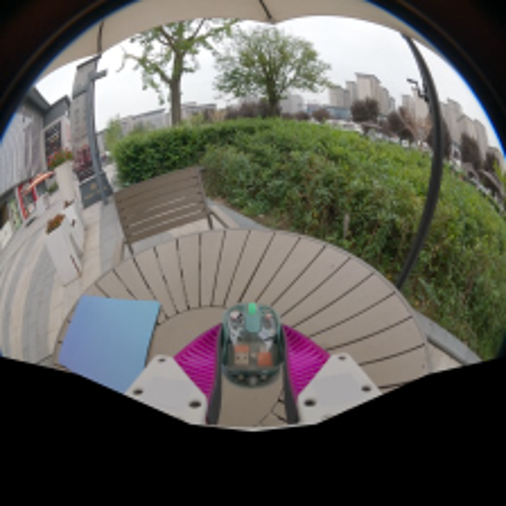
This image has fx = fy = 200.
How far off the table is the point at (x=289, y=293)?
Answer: Its height is 0.0 cm.
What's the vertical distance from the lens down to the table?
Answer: It's 29.2 cm up.
